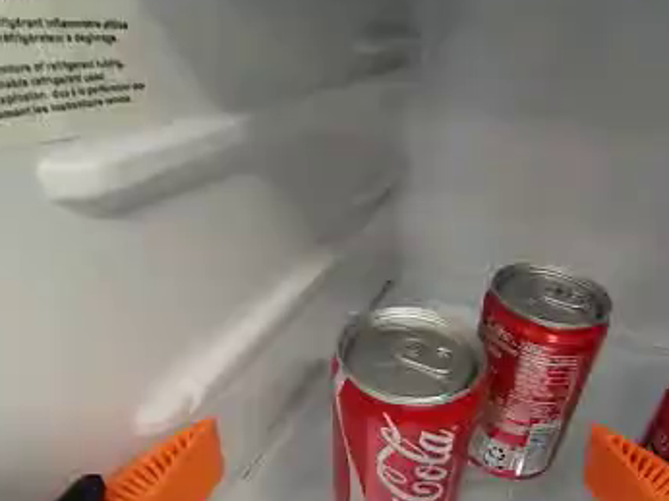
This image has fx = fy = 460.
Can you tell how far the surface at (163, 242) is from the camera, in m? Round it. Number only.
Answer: 0.16
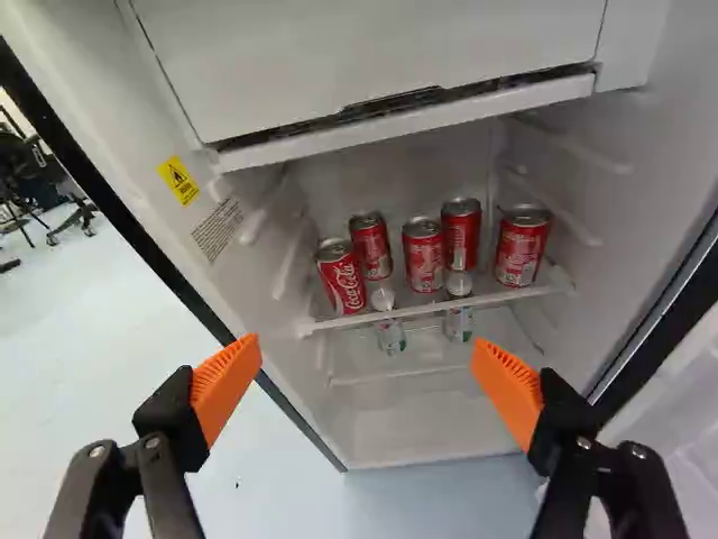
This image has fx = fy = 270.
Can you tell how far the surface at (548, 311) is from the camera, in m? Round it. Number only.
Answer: 0.44
